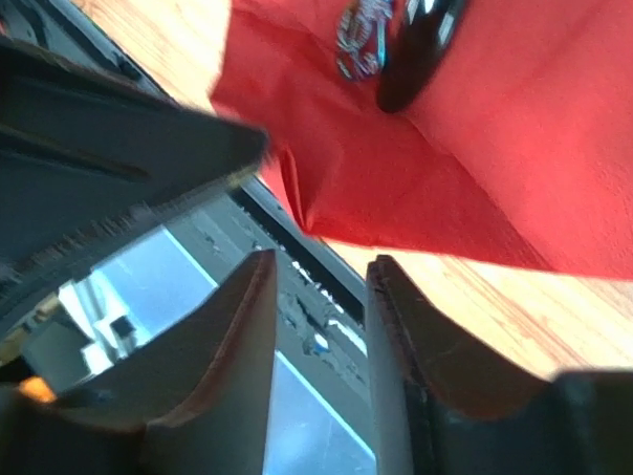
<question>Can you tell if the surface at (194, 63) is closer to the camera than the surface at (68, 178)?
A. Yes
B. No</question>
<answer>B. No</answer>
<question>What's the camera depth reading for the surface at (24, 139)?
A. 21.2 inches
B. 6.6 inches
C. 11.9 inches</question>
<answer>B. 6.6 inches</answer>
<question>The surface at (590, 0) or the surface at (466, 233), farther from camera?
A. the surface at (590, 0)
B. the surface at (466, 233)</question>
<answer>B. the surface at (466, 233)</answer>
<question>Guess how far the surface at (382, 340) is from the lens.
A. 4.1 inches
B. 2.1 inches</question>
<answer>A. 4.1 inches</answer>
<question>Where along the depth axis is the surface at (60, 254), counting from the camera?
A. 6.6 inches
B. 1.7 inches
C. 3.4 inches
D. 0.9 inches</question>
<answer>A. 6.6 inches</answer>
